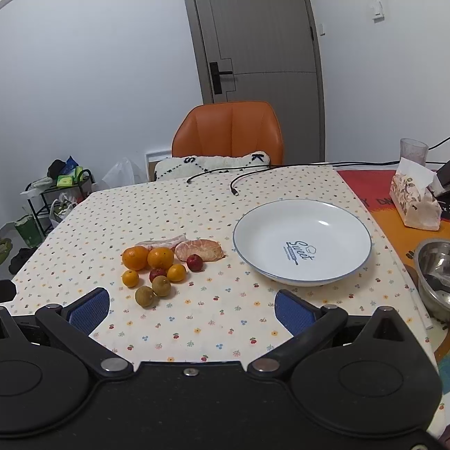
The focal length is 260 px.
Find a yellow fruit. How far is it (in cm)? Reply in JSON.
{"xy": [159, 258], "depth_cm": 37.3}
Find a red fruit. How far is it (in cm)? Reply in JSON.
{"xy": [194, 261], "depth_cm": 37.0}
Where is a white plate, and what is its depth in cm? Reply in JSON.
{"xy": [301, 241], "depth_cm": 38.1}
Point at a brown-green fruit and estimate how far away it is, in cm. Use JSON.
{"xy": [144, 294], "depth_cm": 32.3}
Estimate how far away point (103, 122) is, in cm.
179.2
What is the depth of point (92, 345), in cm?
6.4
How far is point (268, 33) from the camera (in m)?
1.34
